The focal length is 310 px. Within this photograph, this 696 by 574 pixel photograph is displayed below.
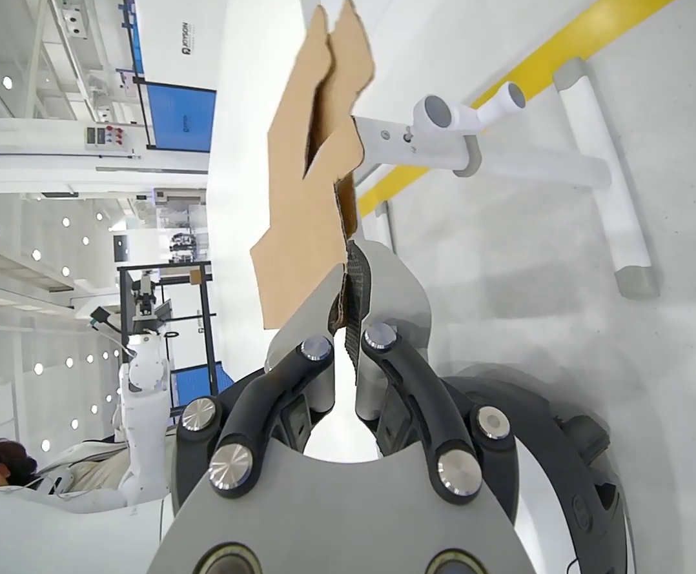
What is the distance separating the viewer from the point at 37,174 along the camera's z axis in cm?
324.8

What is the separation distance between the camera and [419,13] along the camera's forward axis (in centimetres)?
97.6

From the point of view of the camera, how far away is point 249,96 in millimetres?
341

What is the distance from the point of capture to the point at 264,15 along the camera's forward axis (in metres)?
0.247

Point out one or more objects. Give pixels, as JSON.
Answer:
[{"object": "carton", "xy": [296, 184]}]
